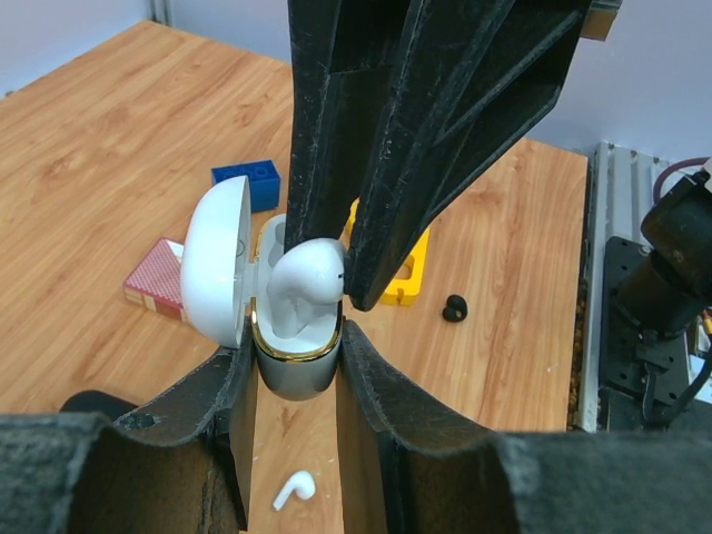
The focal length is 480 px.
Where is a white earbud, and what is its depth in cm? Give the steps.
Location: (304, 288)
Opposite edges: (267, 288), (343, 288)
Size in the image = 343 - 267 = 76 px
Real size ≈ 1.7 cm
Depth = focal length · real size / size in the image = 480 · 1.7 / 76 = 10.7 cm
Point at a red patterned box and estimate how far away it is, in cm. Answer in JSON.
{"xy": [152, 283], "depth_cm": 41.0}
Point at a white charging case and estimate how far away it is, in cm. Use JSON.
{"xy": [225, 280], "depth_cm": 10.6}
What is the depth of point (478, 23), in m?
0.077
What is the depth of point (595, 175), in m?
0.625
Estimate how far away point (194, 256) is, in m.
0.110
